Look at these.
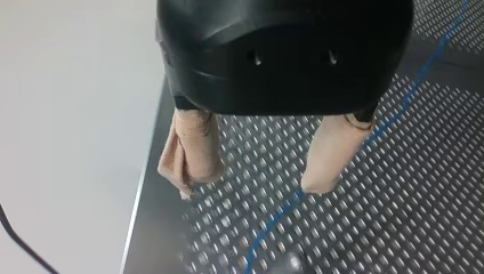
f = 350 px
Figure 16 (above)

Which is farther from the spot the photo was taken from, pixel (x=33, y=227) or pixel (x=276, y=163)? pixel (x=276, y=163)
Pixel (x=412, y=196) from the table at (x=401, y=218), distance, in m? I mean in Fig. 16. 0.043
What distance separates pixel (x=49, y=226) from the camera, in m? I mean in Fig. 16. 0.327
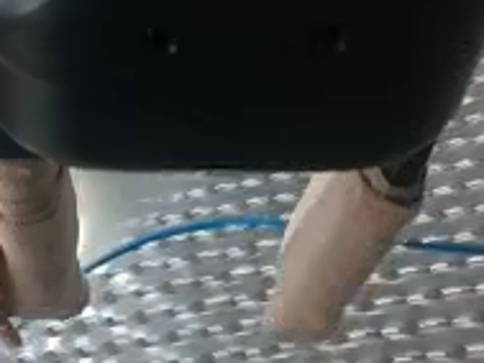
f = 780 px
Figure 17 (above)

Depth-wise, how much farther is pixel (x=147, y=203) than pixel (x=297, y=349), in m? 0.070
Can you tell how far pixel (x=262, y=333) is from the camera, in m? 0.333
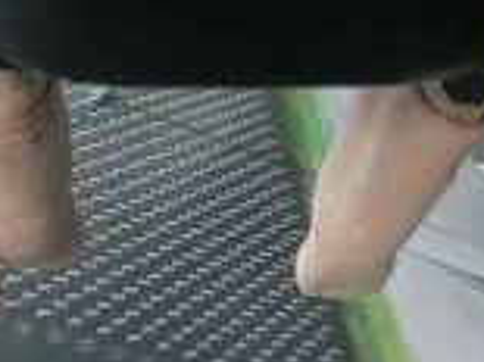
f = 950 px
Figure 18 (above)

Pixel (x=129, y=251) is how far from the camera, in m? 0.625
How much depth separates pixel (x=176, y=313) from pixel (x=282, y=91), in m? 0.330
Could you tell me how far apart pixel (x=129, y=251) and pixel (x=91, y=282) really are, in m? 0.049
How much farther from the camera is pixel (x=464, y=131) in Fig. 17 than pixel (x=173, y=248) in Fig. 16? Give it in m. 0.061
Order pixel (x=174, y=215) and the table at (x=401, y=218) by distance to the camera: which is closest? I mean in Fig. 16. pixel (x=174, y=215)
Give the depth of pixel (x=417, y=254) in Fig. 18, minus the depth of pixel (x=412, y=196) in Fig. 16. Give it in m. 0.394
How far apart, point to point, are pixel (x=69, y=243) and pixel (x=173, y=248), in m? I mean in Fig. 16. 0.094
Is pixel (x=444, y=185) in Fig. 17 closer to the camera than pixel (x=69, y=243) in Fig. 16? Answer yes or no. No.
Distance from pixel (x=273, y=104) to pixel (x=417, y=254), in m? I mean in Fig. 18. 0.192
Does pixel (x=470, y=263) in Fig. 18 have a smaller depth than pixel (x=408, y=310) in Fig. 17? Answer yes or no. No.
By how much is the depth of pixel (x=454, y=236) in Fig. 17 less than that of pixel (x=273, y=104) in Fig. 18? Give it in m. 0.547
